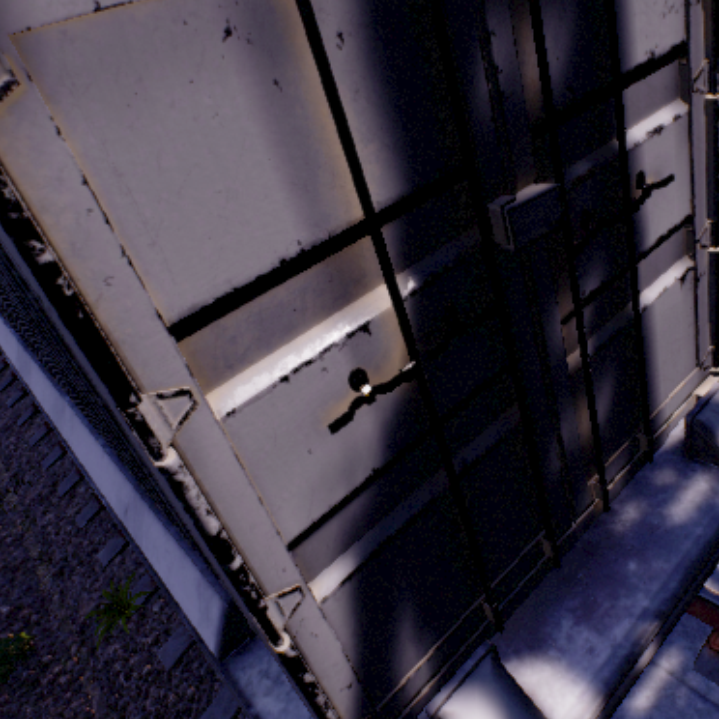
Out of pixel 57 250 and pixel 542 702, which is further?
pixel 542 702

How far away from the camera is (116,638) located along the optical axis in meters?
5.27

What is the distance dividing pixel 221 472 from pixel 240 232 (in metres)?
0.58

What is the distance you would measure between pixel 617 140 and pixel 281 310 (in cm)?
138

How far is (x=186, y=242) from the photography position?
4.45 ft

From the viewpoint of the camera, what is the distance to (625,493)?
110 inches

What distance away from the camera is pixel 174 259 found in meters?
1.35

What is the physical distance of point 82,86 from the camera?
46.1 inches

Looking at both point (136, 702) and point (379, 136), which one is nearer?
point (379, 136)

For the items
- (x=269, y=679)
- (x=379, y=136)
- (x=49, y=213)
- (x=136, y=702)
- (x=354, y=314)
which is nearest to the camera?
(x=49, y=213)

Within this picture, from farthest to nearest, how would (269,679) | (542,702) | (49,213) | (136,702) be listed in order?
(136,702), (269,679), (542,702), (49,213)

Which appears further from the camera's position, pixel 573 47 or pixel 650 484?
pixel 650 484

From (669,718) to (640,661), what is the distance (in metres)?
1.46

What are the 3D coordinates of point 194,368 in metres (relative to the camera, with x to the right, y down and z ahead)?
(-0.37, 0.02, 1.48)

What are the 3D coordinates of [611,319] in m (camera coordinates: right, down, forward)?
(1.06, -0.17, 2.48)

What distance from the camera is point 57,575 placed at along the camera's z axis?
6217mm

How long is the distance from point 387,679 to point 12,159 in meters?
1.91

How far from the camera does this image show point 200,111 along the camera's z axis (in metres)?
1.30

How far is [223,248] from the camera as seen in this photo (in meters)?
1.41

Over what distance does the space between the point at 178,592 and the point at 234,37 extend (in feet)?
8.70

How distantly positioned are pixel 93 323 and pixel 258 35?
2.26 feet

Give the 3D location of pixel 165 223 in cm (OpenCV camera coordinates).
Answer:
(-39, -28, 132)

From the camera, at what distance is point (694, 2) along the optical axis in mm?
2188
